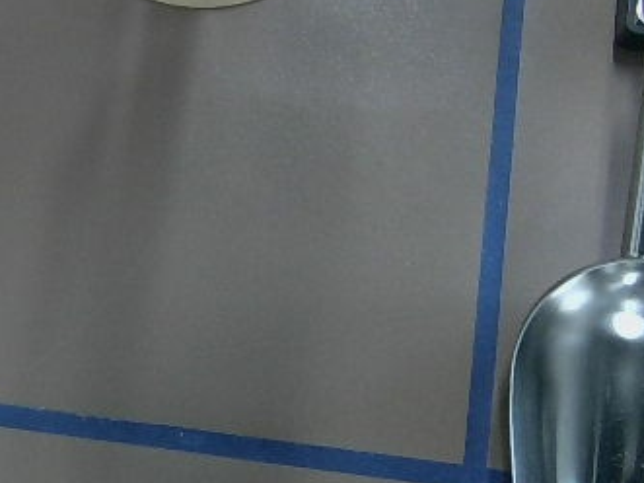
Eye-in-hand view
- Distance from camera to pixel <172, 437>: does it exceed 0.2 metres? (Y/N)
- Y
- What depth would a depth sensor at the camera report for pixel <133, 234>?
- The depth of pixel <133, 234> is 0.407 metres.
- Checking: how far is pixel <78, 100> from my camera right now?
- The distance between the lens and pixel <78, 100> is 0.419 metres.
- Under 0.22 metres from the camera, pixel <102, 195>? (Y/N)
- N
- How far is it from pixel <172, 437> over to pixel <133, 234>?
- Straight-line distance, pixel <172, 437> to pixel <133, 234>: 0.092 metres.
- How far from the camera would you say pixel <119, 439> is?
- Pixel <119, 439> appears at a camera distance of 0.390 metres.
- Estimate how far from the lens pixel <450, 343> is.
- The camera sees pixel <450, 343> at a depth of 0.400 metres.
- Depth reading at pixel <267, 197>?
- Measured from the camera, pixel <267, 197> is 0.411 metres away.
